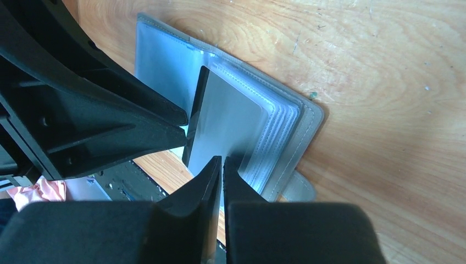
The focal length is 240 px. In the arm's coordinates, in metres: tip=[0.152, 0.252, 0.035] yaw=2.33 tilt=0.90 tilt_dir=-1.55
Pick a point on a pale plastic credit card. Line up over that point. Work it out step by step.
Pale plastic credit card: pixel (225, 118)
Spot straight below the gripper: (243, 151)
Gap right in the picture: about -0.001 m
Gap up in the picture: about 0.026 m
Picture right, in the arm's axes = (cos(yaw), sin(yaw)) = (cos(2.33), sin(2.33)) = (-0.688, 0.725)
Picture up, in the arm's axes = (-sin(yaw), cos(yaw)) = (-0.725, -0.688)
Move = gap right * picture right + gap up * picture up = -0.001 * (-0.688, 0.725) + 0.026 * (-0.725, -0.688) = (-0.018, -0.019) m
Goal = tip + move = (0.152, 0.252) + (-0.018, -0.019) = (0.134, 0.233) m
Distance to move = sqrt((-0.018)^2 + (-0.019)^2) = 0.026 m
Lined up before the move (within 0.02 m)? 0.026 >= 0.02, so no
